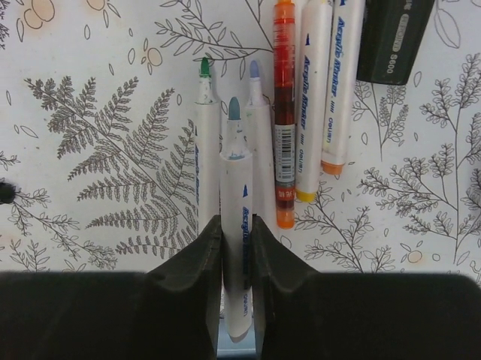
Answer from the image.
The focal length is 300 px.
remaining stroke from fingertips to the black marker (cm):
4.7
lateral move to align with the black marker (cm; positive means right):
+6.7
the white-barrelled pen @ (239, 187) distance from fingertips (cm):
4.1
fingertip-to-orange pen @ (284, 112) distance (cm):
5.8
